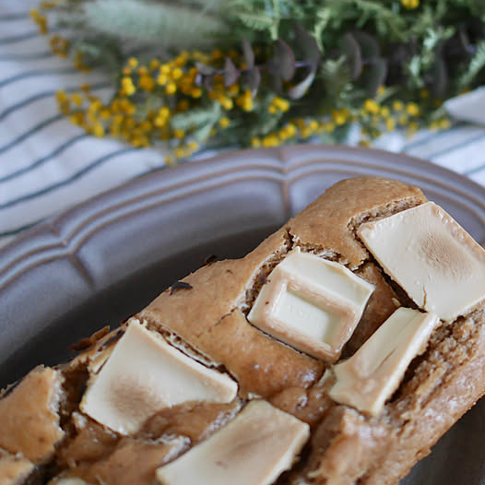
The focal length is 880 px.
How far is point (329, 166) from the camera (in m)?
0.227
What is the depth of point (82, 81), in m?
0.262
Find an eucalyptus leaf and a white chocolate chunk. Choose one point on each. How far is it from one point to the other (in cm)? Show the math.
Eucalyptus leaf: at (352, 55), depth ≈ 23.3 cm
White chocolate chunk: at (148, 382), depth ≈ 17.0 cm
Difference across the image ≈ 8.8 cm
Depth difference = 23.3 - 17.0 = 6.3 cm
Distance = √(difference across the image² + depth difference²) = √(8.8² + 6.3²) = 10.8 cm
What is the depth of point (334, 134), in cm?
25.0
